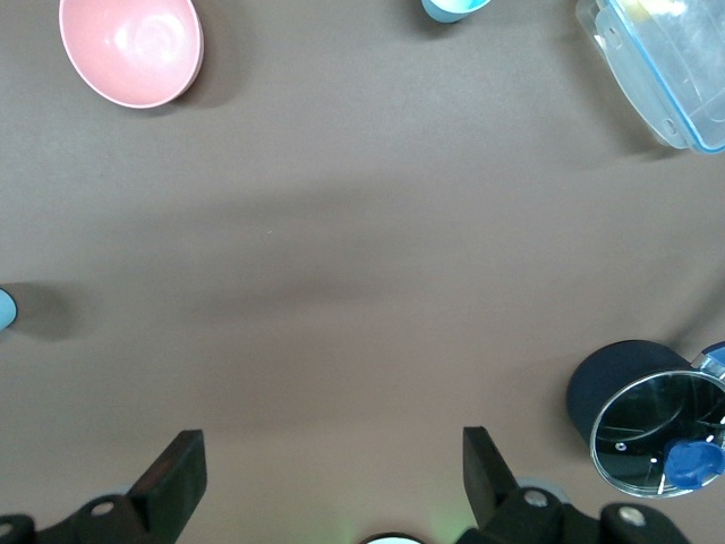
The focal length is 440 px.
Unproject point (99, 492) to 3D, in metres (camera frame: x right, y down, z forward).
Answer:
(-0.407, 0.334, 0.663)

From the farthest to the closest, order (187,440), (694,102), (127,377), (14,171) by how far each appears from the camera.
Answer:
(127,377) > (14,171) > (694,102) > (187,440)

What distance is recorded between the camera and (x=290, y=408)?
23.67 inches

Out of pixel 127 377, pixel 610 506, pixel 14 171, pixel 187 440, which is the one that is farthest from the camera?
pixel 127 377

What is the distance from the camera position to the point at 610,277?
1.728 feet

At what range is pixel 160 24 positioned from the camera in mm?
454

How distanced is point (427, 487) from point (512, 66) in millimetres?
563

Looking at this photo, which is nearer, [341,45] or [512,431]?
[341,45]

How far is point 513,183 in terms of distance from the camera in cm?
49.7

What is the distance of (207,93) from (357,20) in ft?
0.589

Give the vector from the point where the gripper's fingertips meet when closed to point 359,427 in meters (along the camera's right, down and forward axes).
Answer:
(0.003, 0.154, 0.443)

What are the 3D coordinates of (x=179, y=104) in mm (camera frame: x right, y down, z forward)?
(-207, -188, 485)

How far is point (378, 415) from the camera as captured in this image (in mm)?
599

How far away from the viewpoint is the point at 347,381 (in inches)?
23.01

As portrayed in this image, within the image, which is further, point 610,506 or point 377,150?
point 377,150

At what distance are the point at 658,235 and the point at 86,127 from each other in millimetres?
673

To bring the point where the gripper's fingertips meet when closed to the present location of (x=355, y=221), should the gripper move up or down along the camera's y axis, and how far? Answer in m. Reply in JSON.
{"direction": "up", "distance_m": 0.121}

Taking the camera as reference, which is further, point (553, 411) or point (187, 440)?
point (553, 411)

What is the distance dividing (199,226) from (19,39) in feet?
0.878

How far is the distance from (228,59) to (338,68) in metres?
0.119

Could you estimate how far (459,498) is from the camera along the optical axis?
638mm

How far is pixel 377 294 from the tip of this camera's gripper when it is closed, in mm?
383

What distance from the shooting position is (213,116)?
1.599 ft

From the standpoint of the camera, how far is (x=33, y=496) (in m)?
0.670

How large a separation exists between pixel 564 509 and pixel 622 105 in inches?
19.42

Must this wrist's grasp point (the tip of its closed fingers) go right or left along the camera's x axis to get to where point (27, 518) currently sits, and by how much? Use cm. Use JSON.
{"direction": "left", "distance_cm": 6.5}

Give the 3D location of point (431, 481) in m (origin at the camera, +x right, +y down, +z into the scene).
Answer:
(0.095, 0.300, 0.631)
